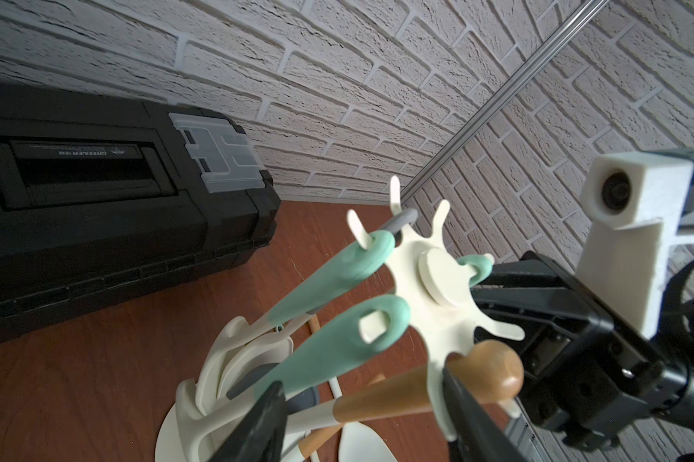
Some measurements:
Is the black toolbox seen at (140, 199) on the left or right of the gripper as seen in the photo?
left
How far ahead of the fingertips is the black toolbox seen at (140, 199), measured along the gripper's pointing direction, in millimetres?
213
